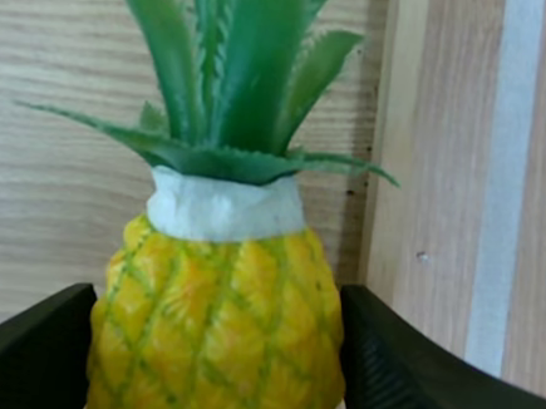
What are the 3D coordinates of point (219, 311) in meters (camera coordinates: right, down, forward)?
(-0.010, 0.019, 0.087)

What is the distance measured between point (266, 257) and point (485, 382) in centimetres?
4.1

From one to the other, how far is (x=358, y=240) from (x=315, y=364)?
0.190 ft

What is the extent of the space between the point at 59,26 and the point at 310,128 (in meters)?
0.081

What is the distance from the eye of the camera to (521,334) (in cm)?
15.5

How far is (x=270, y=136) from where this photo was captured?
0.090 m

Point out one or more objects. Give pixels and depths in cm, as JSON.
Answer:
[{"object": "pineapple", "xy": [221, 295], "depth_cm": 8.8}]

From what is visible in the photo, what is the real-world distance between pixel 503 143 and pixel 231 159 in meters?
0.100

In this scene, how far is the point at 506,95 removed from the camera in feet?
0.482

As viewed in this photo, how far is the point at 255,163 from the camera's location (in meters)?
0.089

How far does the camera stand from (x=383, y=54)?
0.139 m

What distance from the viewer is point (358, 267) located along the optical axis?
14.7 centimetres

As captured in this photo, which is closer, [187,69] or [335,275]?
[187,69]

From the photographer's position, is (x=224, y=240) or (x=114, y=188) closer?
(x=224, y=240)

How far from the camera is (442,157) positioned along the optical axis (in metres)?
0.150

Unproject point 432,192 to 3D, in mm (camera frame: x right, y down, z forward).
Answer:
(50, -4, 151)

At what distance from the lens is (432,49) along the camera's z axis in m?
0.146

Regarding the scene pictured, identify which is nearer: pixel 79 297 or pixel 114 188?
pixel 79 297
